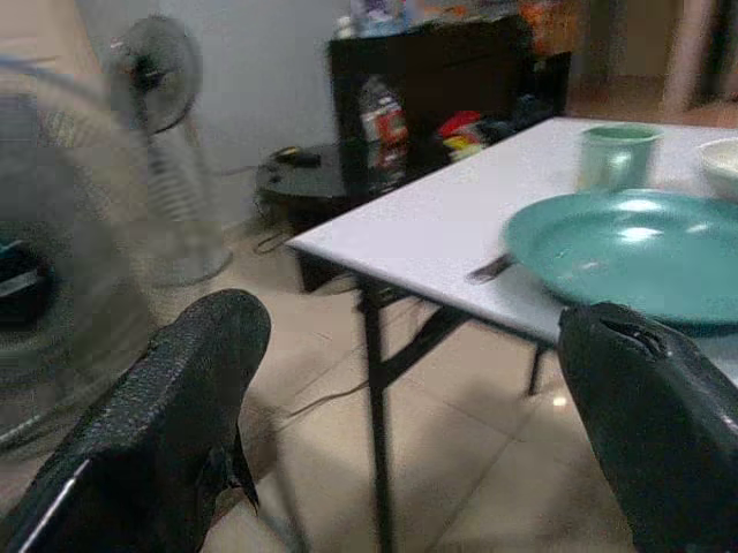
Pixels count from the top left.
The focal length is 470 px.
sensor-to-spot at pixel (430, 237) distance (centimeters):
50
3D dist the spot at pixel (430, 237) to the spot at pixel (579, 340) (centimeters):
41
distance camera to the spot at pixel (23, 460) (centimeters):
59
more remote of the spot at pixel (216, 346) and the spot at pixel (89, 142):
spot at pixel (89, 142)
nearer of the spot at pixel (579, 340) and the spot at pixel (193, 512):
spot at pixel (193, 512)
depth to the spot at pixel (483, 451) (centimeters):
100
